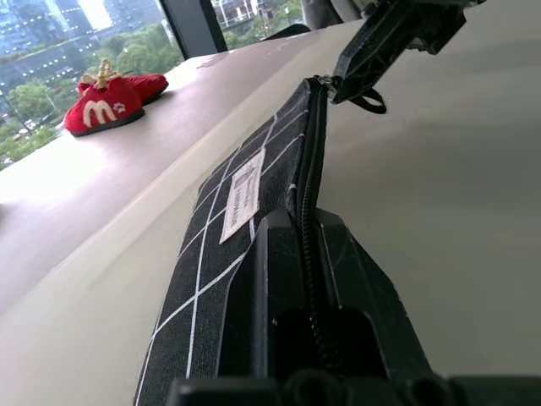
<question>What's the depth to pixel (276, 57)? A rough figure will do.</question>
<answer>Approximately 57cm.</answer>
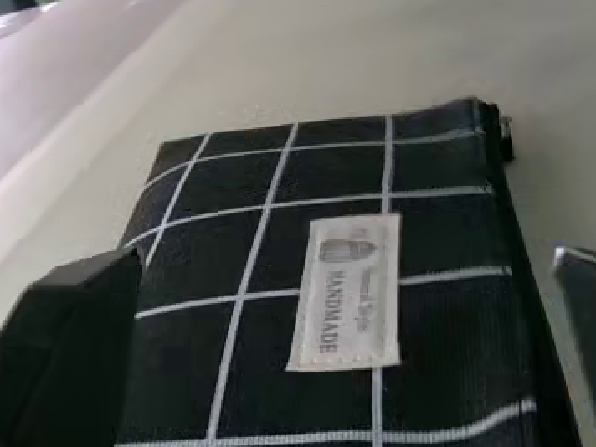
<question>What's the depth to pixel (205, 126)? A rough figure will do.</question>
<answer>Approximately 34cm.</answer>
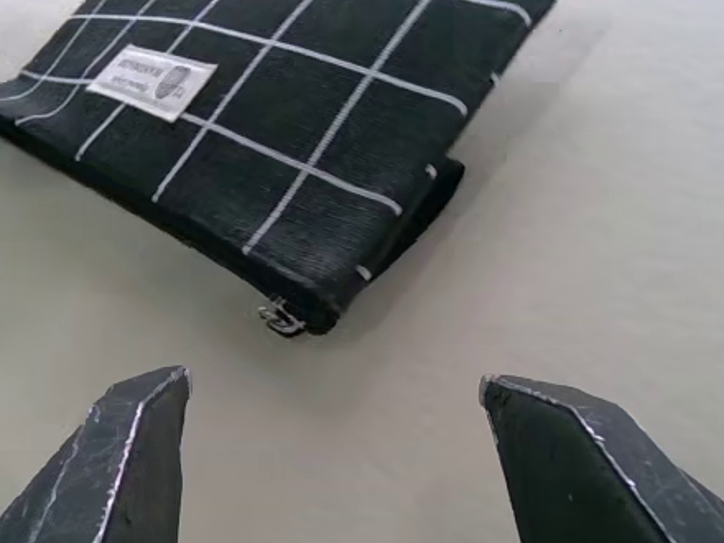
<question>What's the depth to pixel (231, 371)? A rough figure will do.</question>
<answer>Approximately 19cm.</answer>
